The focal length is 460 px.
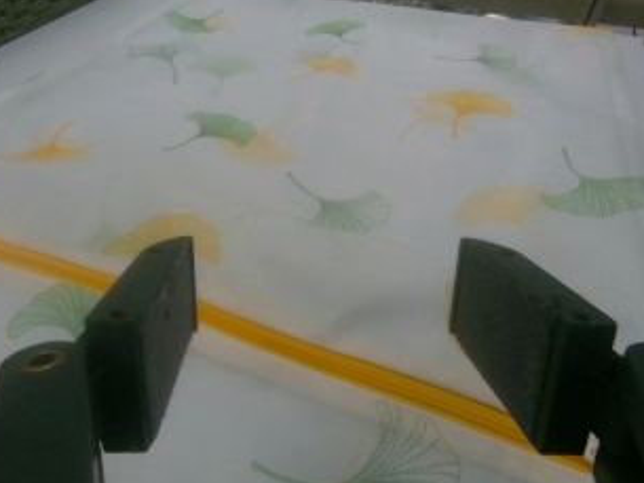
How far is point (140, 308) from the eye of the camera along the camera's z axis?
6.8cm

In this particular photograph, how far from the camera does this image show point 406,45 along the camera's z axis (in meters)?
0.416

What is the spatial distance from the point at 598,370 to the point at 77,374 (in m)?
0.075

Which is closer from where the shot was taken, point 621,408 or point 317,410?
point 621,408

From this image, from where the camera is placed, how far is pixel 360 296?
222mm

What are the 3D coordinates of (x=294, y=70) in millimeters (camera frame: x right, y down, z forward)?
(-23, -142, 379)

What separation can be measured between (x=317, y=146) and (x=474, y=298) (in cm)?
22.3

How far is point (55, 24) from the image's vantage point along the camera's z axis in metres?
0.444

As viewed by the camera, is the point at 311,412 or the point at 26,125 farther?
the point at 26,125

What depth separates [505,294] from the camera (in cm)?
8.6

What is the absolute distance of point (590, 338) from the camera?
0.071m

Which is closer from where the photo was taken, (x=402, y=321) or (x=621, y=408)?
(x=621, y=408)

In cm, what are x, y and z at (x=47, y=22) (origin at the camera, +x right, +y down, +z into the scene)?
(-27.9, -22.4, 43.9)

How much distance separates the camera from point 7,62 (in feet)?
1.261

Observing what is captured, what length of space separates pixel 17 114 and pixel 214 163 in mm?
172

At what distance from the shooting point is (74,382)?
5.8cm

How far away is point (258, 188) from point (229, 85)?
0.131 meters

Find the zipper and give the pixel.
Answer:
(279,336)
